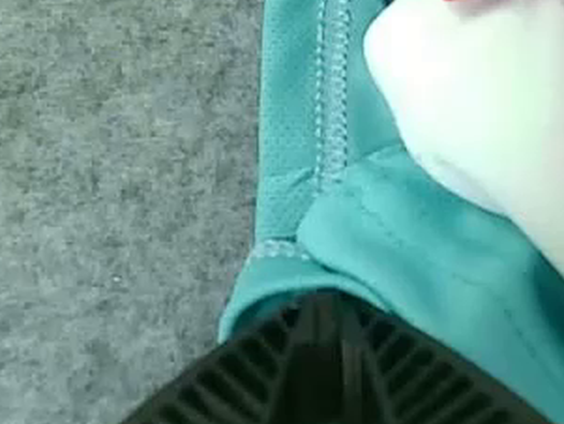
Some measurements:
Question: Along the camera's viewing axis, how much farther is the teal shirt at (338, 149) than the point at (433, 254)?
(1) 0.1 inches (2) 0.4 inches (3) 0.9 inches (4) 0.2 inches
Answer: 3

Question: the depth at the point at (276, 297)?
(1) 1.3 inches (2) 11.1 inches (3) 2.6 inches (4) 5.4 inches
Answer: 4

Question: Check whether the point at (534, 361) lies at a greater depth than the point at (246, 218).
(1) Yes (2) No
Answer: 2

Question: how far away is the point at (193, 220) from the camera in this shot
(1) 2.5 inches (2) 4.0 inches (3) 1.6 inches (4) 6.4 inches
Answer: 4

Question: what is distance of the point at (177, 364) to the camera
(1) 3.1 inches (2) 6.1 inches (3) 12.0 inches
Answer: 2

